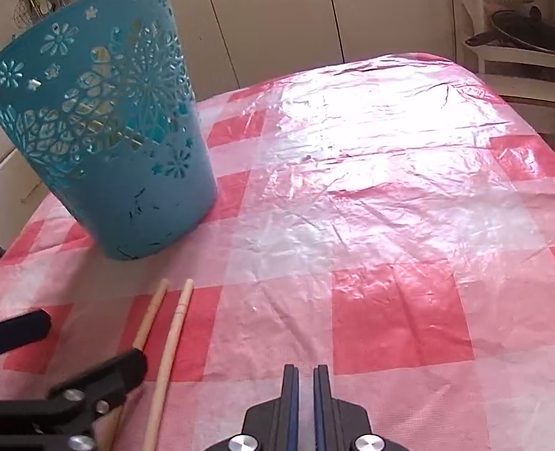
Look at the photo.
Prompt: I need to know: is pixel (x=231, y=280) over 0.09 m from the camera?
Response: Yes

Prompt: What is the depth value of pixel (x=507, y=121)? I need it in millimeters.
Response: 232

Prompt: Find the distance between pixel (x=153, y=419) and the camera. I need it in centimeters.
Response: 12.9

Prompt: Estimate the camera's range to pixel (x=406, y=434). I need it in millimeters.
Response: 99

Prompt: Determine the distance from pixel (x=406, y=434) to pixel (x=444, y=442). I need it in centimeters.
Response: 1.4

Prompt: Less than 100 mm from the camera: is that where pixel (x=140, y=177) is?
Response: No

